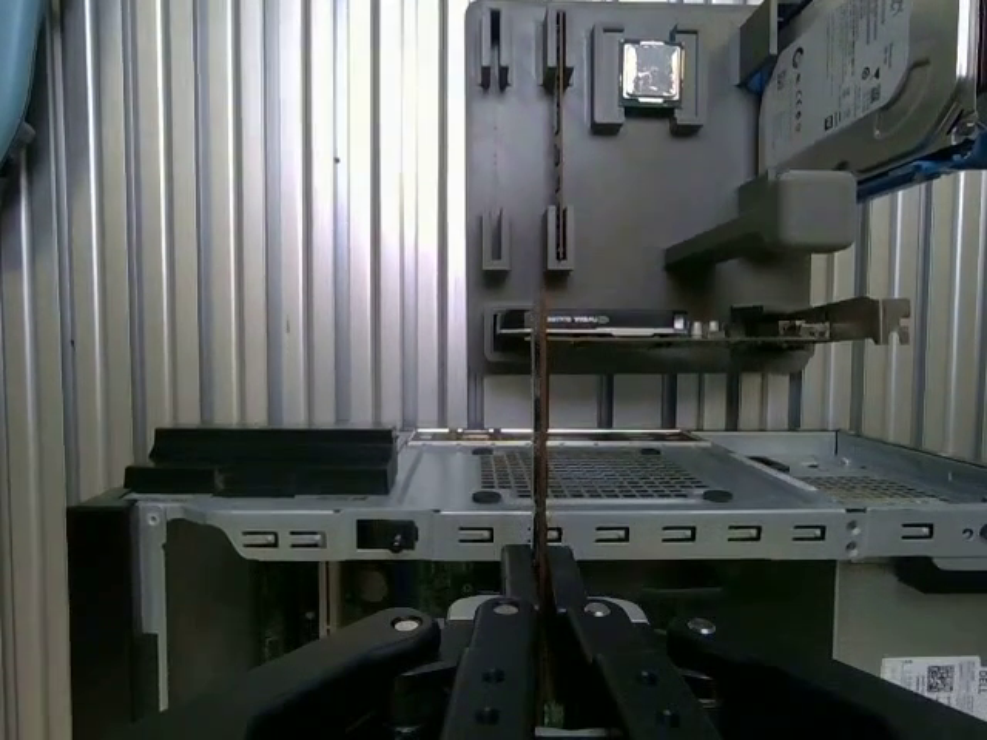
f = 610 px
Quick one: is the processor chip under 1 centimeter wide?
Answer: no
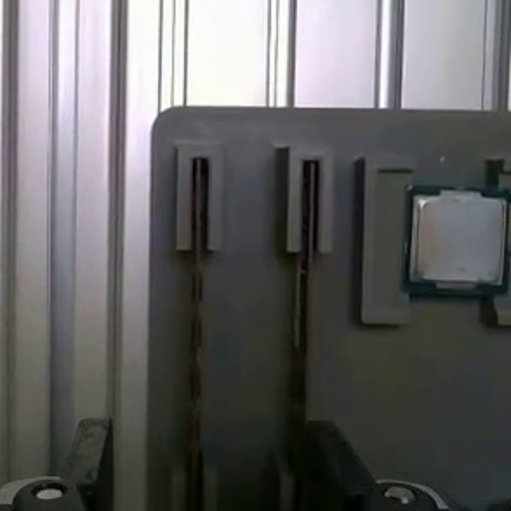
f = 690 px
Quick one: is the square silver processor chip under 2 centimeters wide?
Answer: no
